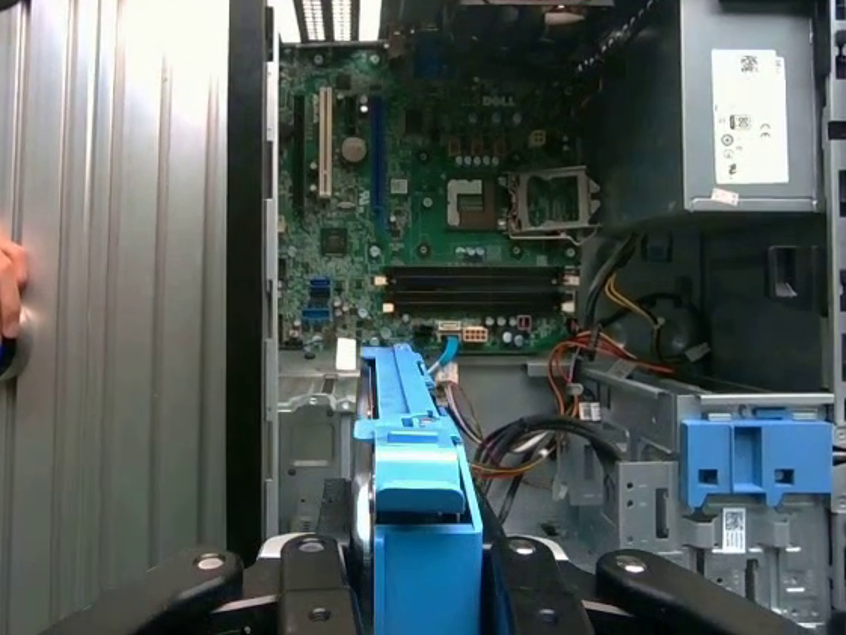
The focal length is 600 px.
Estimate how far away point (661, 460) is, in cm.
33.4
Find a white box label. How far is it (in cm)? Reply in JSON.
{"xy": [747, 76], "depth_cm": 34.2}
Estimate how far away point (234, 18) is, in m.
0.322
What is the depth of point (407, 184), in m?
0.479
